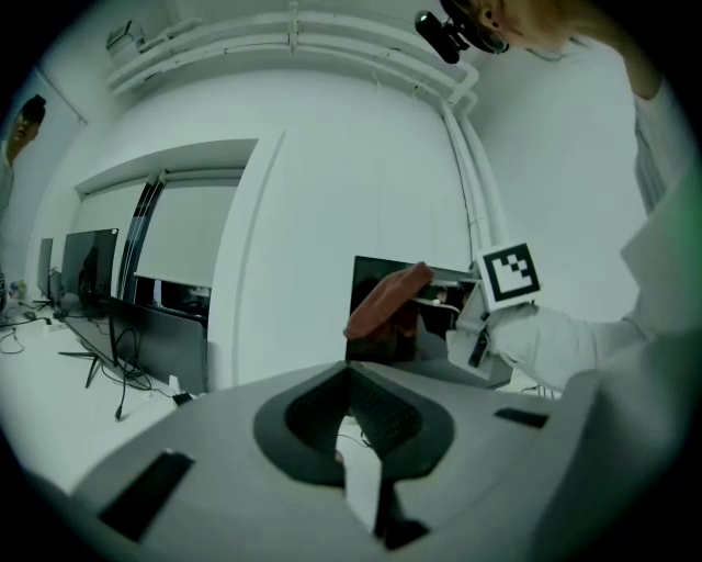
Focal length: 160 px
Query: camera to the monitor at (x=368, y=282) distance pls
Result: 34cm
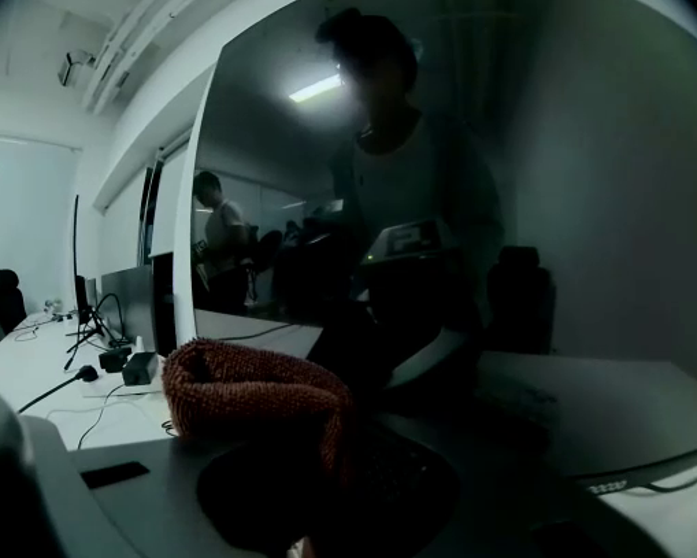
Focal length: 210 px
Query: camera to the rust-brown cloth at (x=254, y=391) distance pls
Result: 7cm
